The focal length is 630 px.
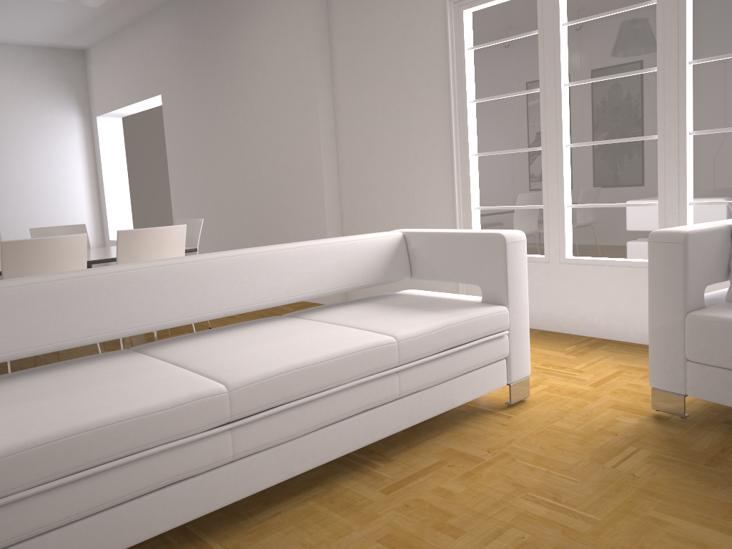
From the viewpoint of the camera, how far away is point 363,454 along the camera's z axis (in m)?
2.63

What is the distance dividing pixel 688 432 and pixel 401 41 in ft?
12.4

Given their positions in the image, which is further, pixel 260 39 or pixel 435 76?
pixel 260 39

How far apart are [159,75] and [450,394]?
6.85 metres

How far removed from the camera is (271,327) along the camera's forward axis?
2717mm

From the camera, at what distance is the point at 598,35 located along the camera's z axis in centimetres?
406

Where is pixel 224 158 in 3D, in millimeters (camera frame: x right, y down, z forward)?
(-1603, -1168, 7197)

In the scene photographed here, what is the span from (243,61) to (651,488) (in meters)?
5.80

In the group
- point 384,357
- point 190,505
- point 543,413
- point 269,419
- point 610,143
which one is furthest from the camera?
point 610,143

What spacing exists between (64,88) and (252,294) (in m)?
8.63

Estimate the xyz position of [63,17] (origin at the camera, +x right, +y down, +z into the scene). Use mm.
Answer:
(-3881, -3124, 8125)

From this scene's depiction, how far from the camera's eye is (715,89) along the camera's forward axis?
11.8ft

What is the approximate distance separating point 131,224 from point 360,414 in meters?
8.88

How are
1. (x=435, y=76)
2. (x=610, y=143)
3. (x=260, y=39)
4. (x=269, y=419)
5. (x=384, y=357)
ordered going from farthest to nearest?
(x=260, y=39) > (x=435, y=76) > (x=610, y=143) > (x=384, y=357) > (x=269, y=419)

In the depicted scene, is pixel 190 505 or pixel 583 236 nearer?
pixel 190 505

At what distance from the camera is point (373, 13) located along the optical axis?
5444 millimetres

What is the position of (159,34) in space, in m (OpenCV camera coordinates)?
(-2.60, -2.86, 7.99)

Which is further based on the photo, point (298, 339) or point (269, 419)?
point (298, 339)

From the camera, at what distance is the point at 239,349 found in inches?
93.3

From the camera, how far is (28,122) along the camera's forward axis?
9.45 m

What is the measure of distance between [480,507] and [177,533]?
1017mm

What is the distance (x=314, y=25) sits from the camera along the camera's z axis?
5793 mm

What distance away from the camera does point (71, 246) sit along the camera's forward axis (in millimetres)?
3828
